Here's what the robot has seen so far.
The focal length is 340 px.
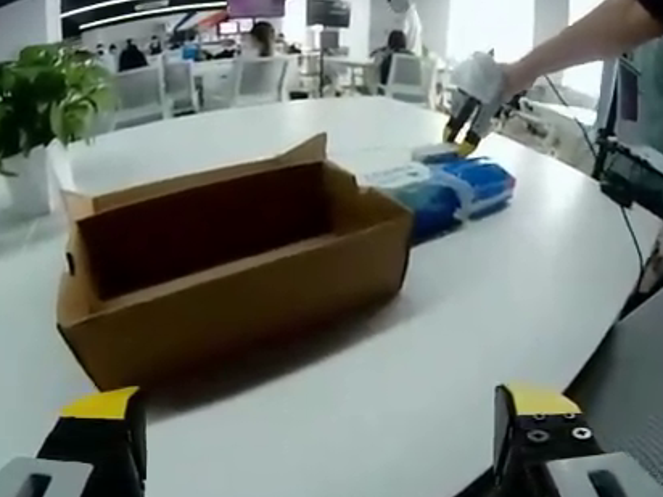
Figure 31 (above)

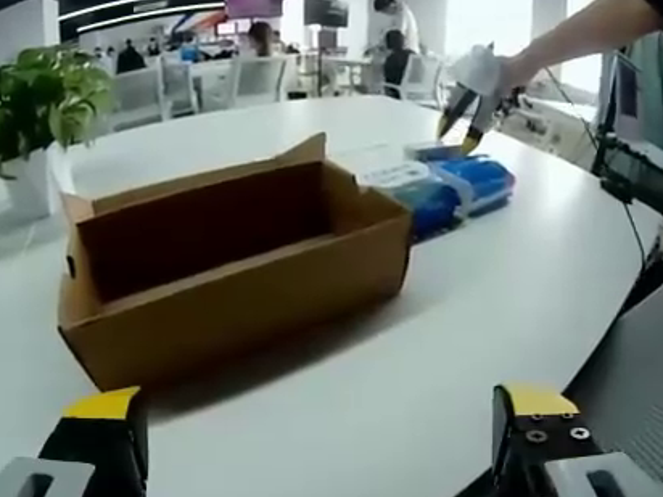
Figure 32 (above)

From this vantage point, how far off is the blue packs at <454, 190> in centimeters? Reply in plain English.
The estimated depth of the blue packs at <454, 190> from the camera is 43.3 cm.

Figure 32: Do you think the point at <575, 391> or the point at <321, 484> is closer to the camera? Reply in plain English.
Comparing the point at <575, 391> with the point at <321, 484>, the nearer to the camera is the point at <321, 484>.

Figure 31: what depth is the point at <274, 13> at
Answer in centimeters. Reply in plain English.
The depth of the point at <274, 13> is 284.9 cm.

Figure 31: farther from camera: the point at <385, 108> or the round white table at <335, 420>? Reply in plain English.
Looking at the point at <385, 108> and the round white table at <335, 420>, the one further back is the point at <385, 108>.

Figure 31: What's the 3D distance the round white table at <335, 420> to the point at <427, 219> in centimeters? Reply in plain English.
Measured point to point, the round white table at <335, 420> and the point at <427, 219> are 28.0 cm apart.

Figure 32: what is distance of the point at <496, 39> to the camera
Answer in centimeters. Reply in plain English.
The depth of the point at <496, 39> is 414.1 cm.

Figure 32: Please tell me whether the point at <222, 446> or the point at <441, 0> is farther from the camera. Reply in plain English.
Measured from the camera, the farther of the point at <222, 446> and the point at <441, 0> is the point at <441, 0>.

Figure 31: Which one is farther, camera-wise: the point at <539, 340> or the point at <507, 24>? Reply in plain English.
Of the point at <539, 340> and the point at <507, 24>, the one sitting further away is the point at <507, 24>.

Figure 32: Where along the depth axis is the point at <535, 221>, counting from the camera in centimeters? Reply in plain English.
The point at <535, 221> is at a depth of 46.9 cm.

